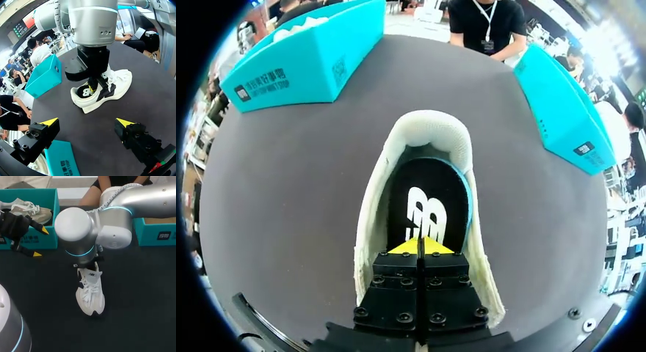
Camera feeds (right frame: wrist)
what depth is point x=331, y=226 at About 15.3 cm from the camera.
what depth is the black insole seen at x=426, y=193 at About 9.5 cm from the camera.
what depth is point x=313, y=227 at About 14.8 cm from the camera.
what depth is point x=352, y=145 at About 18.5 cm from the camera.
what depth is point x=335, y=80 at About 17.4 cm from the camera.
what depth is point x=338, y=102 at About 20.1 cm from the camera.
